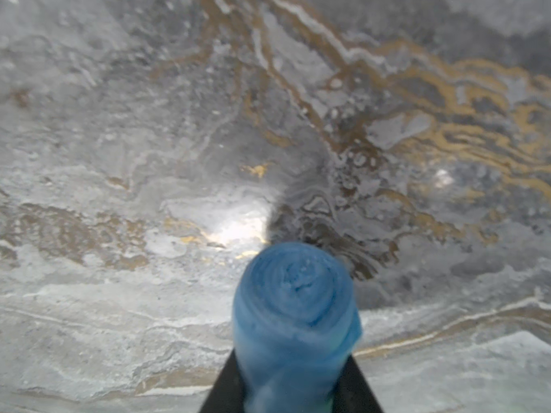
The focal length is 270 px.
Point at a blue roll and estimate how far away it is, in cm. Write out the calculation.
Position in the image: (318, 313)
Opposite edges: (234, 342), (356, 342)
Span in the image = 356 − 234 = 122 px
Real span ≈ 3.4 cm
Distance = focal length × real span ÷ span in the image = 270 × 3.4 ÷ 122 = 7.5 cm
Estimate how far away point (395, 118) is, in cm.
7.4
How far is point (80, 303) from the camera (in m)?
0.133
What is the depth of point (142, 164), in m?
0.094
